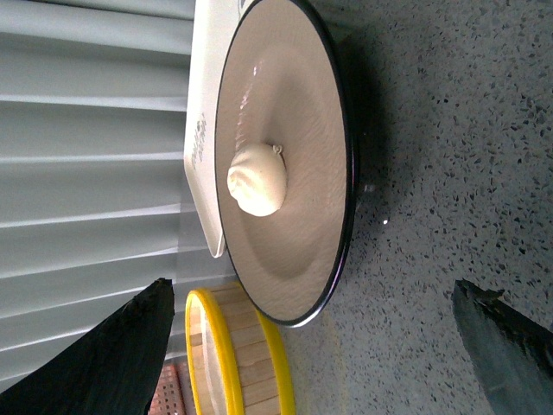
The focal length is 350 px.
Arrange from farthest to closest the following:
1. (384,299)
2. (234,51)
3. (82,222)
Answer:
(82,222) → (234,51) → (384,299)

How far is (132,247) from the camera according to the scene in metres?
0.88

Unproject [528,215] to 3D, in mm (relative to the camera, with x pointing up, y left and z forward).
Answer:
(-1, -97, 131)

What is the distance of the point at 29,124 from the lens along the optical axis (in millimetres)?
620

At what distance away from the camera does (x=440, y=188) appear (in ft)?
0.55

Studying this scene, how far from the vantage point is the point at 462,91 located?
151mm

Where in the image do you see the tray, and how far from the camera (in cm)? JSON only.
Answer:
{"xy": [200, 130], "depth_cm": 58.7}

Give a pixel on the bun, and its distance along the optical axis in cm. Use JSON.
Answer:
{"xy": [257, 181], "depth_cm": 25.3}

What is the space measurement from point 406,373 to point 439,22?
0.19m

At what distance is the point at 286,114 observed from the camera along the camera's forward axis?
0.26 m

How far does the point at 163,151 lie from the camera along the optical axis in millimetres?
729

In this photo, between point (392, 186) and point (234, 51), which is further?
point (234, 51)

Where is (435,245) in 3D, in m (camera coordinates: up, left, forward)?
(-0.017, -0.080, 0.172)

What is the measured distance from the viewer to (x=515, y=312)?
83 millimetres

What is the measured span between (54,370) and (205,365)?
19.04 inches

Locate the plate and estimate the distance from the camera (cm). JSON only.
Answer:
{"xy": [294, 104], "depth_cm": 24.5}

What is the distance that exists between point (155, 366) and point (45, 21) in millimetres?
618

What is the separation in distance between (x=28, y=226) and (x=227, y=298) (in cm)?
62.6

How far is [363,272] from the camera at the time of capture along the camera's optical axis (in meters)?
0.23

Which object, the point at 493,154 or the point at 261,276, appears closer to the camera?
the point at 493,154
